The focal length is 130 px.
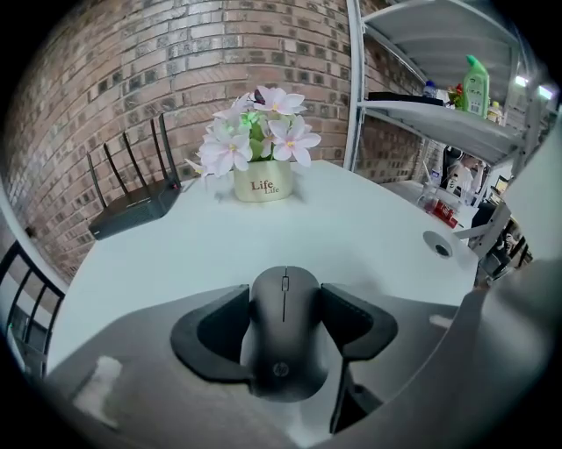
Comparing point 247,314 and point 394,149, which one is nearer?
point 247,314

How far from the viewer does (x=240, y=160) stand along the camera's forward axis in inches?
5.87

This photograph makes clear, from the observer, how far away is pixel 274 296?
0.10 meters

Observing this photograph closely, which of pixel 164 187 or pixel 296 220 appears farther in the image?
pixel 164 187

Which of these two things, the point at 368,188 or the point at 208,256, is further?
the point at 368,188

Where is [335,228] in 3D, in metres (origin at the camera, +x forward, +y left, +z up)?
(0.188, -0.076, -0.012)

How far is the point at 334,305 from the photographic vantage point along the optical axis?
0.288ft

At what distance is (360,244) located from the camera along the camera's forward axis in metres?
0.16

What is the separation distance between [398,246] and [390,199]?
0.16m

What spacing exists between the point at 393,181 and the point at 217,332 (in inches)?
46.75

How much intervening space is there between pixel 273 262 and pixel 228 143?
15.5 centimetres

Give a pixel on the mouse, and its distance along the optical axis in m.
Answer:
[283,326], 0.090 m

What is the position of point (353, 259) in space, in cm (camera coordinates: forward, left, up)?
(14.4, -8.3, -4.6)

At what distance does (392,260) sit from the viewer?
0.444 ft

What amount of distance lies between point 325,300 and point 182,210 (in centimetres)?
30.5

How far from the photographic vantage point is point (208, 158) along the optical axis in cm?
17.7

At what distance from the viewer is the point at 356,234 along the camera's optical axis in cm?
17.6

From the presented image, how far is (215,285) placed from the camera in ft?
0.40
